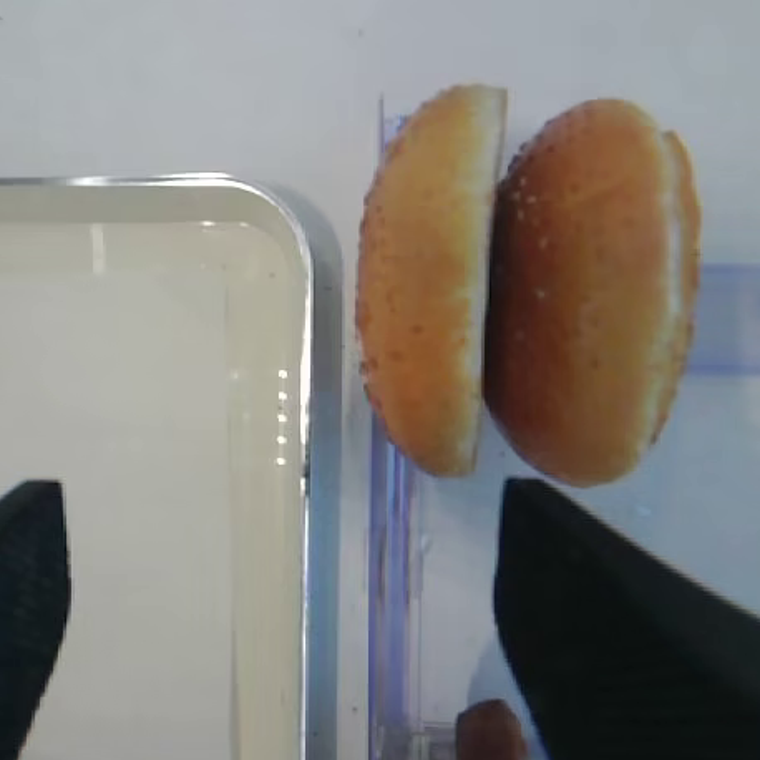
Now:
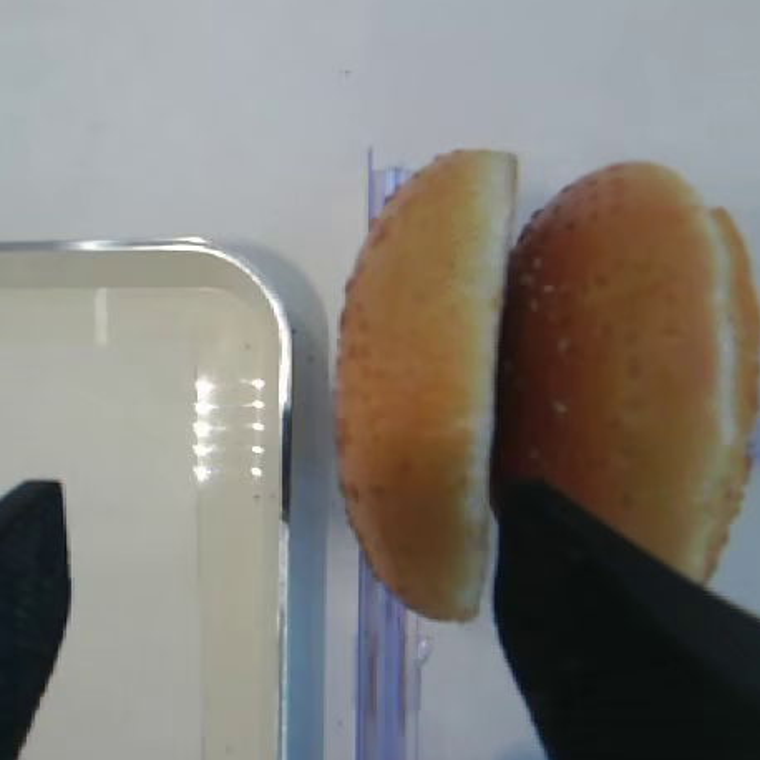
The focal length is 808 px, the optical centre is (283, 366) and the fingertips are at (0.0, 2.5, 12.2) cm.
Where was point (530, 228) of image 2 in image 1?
[518, 157]
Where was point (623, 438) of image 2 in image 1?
[590, 312]
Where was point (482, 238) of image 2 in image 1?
[478, 149]
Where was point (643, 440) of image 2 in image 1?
[606, 313]
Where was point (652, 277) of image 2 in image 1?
[614, 183]
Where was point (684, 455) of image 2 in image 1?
[639, 323]
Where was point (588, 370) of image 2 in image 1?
[563, 261]
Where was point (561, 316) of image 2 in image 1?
[542, 220]
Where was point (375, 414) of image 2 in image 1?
[391, 290]
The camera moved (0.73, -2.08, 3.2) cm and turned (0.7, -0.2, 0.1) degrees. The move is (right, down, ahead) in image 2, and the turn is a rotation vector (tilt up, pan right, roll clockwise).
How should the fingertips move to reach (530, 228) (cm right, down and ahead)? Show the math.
In image 1: (518, 157)
Lens distortion: small
With the camera's turn undone = (518, 157) rotated by (-0.7, 0.2, -0.1) degrees = (520, 167)
Parallax in y = 167 - 228 = -61 px
Pixels from centre = 167 - 366 = -199 px
Depth = (focal length * move down - pixels from centre * move ahead) / parallax = (808 * (-2.08) - (-199) * 3.2) / (-61) = (-1680.64 - (-636.8)) / (-61) = -1043.84 / (-61) = 17.1 cm
Right of the camera = (x - centre x) * depth / focal length = (530 - 283) * 17.1 / 808 = 5.2 cm
Down from the camera = (y - centre y) * depth / focal length = (228 - 366) * 17.1 / 808 = -2.9 cm
Offset = (right, down, depth) - fingertips = (5.2, -2.9, 17.1) - (0.0, 2.5, 12.2) = (5.2, -5.4, 4.9) cm
Between the fingers? no
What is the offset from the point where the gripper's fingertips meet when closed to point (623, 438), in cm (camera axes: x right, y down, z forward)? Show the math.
In image 1: (590, 312)
Lens distortion: small
With the camera's turn undone = (590, 312) rotated by (-0.7, 0.2, -0.1) degrees = (593, 321)
Parallax in y = 321 - 438 = -117 px
Pixels from centre = 321 - 366 = -45 px
Depth = (focal length * move down - pixels from centre * move ahead) / parallax = (808 * (-2.08) - (-45) * 3.2) / (-117) = (-1680.64 - (-144)) / (-117) = -1536.64 / (-117) = 13.1 cm
Right of the camera = (x - centre x) * depth / focal length = (623 - 283) * 13.1 / 808 = 5.5 cm
Down from the camera = (y - centre y) * depth / focal length = (438 - 366) * 13.1 / 808 = 1.2 cm
Offset = (right, down, depth) - fingertips = (5.5, 1.2, 13.1) - (0.0, 2.5, 12.2) = (5.5, -1.3, 0.9) cm
Between the fingers? no
